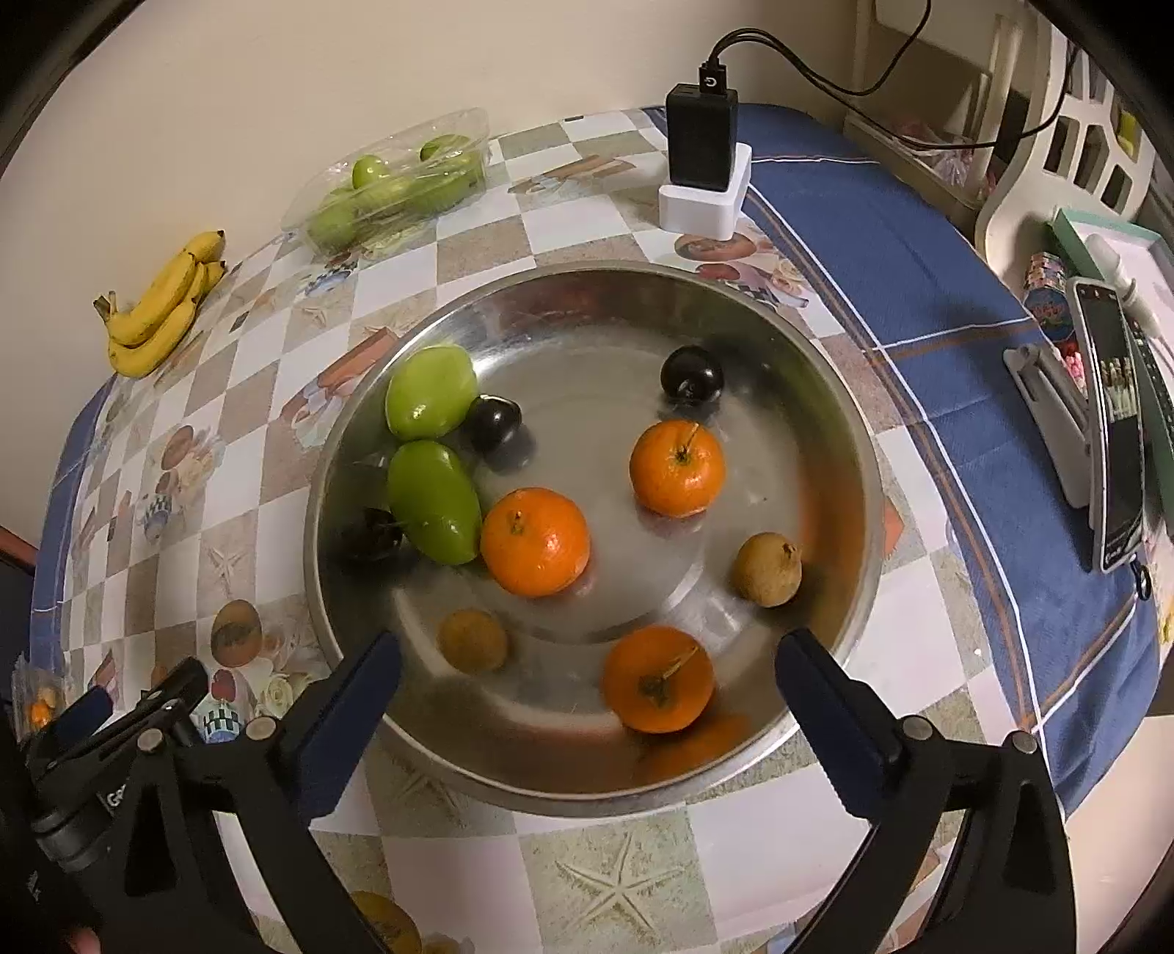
The round steel bowl at (577, 343) vs the orange at (536, 538): which is smaller in real life?
The orange.
To be placed on the orange at (536, 538), does the round steel bowl at (577, 343) have to go down or up in the frame?
Down.
What 3D move in camera directions (left/right, up/down, forward/back) takes the orange at (536, 538) to the position of the white stand at (703, 213)?
Right: 9.0 cm, up: 19.1 cm, forward: 7.9 cm.
